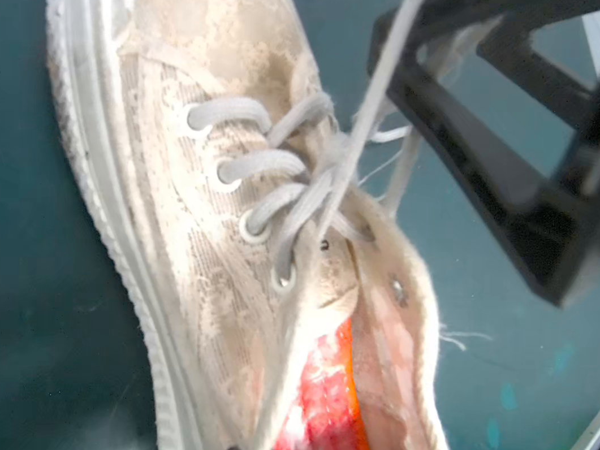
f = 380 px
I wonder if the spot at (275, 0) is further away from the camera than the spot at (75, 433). Yes.
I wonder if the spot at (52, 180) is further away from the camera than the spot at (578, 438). No.
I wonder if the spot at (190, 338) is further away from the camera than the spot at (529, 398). No.
